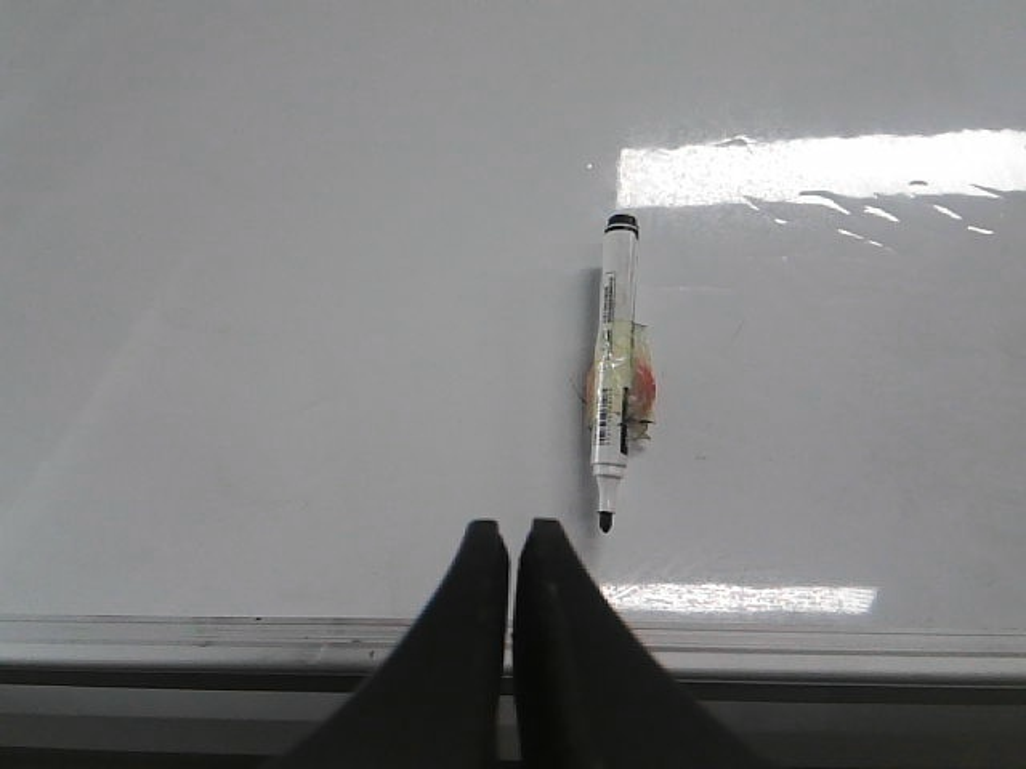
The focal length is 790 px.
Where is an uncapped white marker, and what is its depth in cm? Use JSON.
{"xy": [609, 374], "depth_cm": 33.2}
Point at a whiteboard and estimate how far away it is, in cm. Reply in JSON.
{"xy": [290, 321], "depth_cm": 36.6}
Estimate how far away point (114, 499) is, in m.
0.34
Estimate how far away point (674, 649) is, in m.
0.31
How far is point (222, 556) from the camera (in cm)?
32.7
